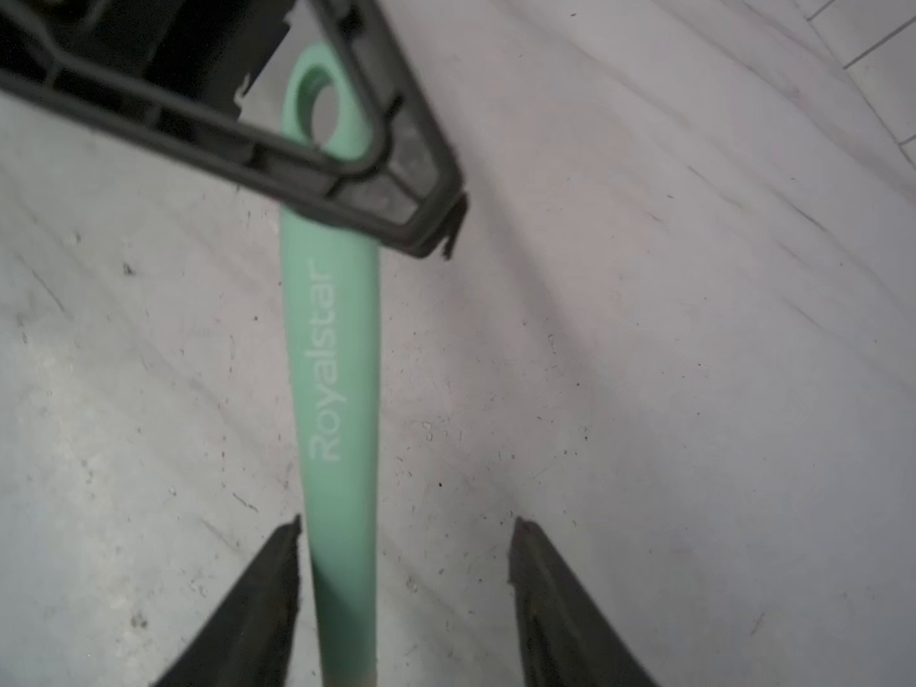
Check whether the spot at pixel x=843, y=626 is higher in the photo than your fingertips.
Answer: No.
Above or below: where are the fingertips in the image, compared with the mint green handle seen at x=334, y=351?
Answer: The fingertips appear below the mint green handle seen at x=334, y=351 in the image.
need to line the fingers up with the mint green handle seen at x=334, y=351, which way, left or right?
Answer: Looks like left.
